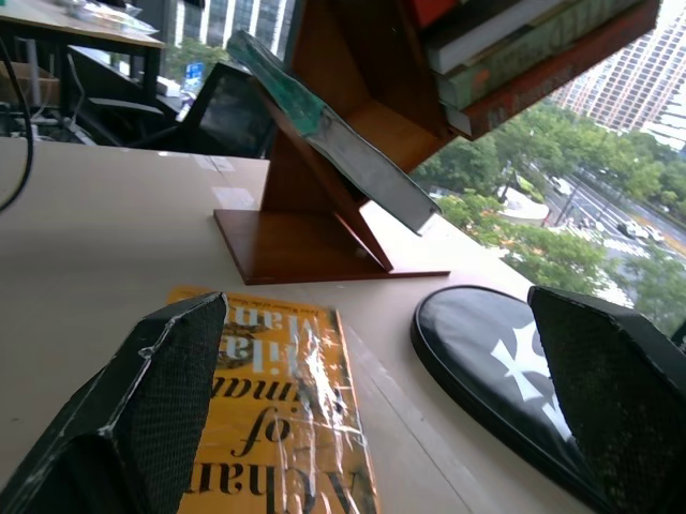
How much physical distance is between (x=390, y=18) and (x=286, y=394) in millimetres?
311

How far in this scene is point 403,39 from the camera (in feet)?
1.16

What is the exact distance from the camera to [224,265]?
1.469 feet

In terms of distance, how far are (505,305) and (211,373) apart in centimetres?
43.2

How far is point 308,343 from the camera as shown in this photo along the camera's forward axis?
34.9 cm

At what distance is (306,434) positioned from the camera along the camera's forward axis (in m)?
0.27

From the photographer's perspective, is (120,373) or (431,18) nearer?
(120,373)

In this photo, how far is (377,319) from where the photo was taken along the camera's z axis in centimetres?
42.9

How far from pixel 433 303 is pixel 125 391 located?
40.2 centimetres

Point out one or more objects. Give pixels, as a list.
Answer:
- wooden bookshelf [321, 215]

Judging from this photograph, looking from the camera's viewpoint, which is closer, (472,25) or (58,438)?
(58,438)

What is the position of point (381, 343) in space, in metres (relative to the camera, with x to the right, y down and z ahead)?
(0.041, 0.082, 0.397)

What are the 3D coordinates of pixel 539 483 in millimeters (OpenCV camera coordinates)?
(147, 165, 302)

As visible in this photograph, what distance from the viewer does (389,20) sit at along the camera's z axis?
1.161ft

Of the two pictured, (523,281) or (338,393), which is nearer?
(338,393)

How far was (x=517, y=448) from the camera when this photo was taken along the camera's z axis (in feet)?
1.04

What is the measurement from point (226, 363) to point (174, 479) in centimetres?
24.5

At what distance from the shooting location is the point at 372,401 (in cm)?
33.4
